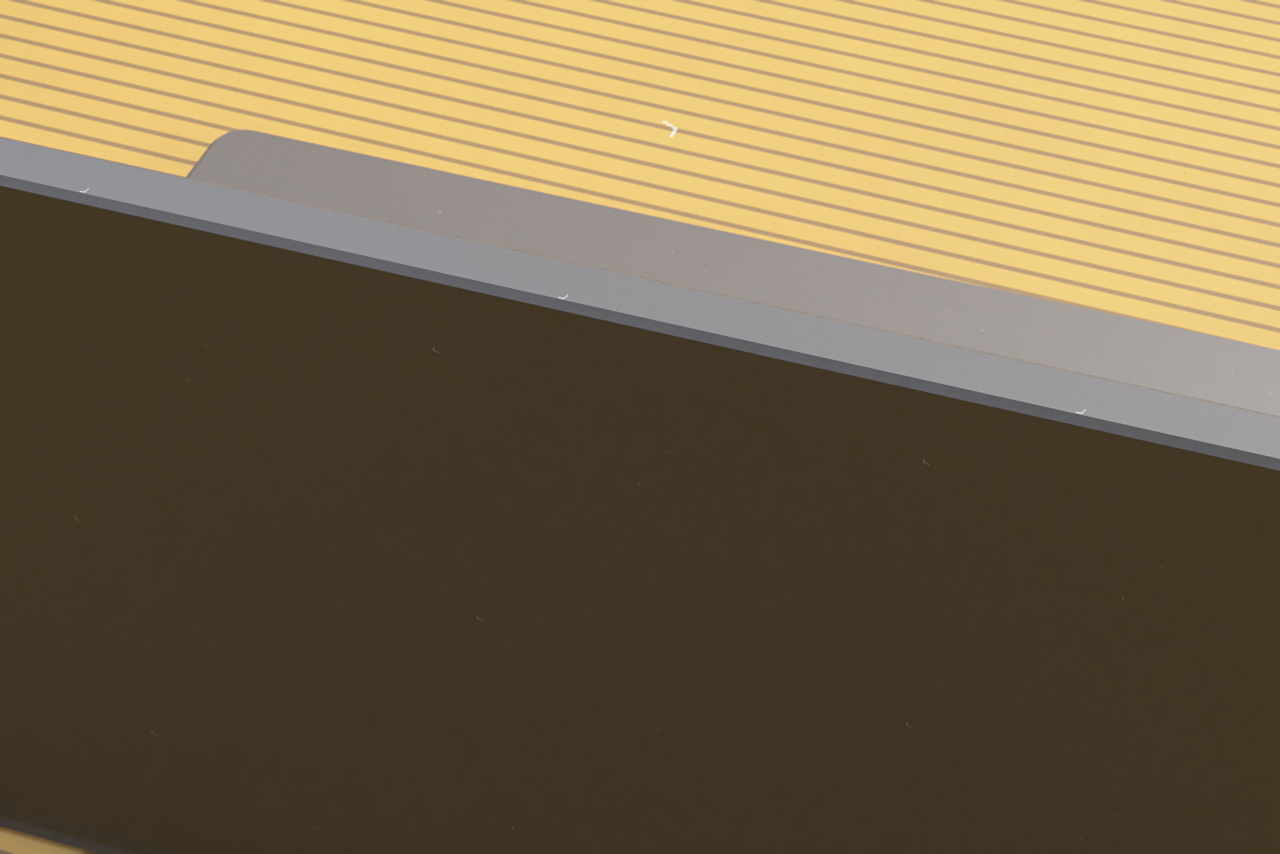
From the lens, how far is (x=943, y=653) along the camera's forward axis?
1.324 feet

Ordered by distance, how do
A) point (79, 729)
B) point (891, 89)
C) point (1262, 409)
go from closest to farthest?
point (79, 729)
point (1262, 409)
point (891, 89)

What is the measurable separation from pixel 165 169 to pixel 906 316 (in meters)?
0.19

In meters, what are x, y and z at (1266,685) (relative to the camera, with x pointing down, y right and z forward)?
(0.034, 0.084, 0.385)

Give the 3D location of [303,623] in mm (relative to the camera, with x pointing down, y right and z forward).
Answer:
(31, -53, 455)

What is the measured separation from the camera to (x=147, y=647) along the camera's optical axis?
18.82 inches

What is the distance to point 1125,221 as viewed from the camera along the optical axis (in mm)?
719

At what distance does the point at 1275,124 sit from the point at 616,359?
42.3 cm

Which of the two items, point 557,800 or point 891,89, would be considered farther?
point 891,89

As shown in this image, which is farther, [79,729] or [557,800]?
[79,729]

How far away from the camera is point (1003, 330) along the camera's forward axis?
26.22 inches

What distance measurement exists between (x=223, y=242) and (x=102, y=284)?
0.03m

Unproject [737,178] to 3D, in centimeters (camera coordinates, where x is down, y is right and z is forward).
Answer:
(-6.3, 2.5, 72.8)

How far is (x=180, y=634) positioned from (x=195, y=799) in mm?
61

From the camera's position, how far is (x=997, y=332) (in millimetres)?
665

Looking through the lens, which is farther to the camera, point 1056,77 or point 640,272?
point 1056,77

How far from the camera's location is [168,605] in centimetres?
46.4

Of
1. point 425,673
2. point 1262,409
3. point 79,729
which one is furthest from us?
point 1262,409

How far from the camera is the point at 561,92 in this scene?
0.75 metres

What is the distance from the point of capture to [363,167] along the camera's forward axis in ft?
2.32

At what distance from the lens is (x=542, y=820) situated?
1.589ft

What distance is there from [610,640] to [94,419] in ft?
0.27

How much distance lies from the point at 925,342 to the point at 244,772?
193 millimetres
